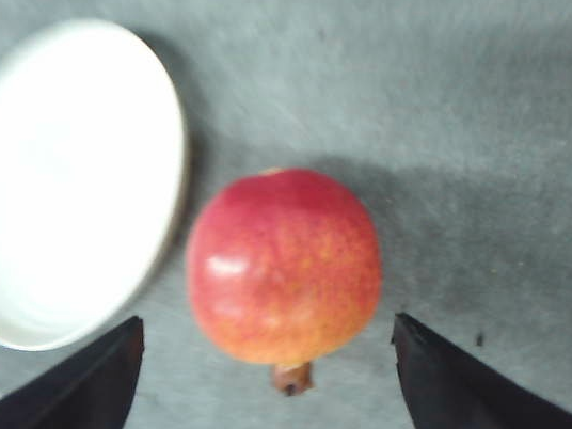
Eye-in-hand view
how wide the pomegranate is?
About 7.3cm, judging by the image.
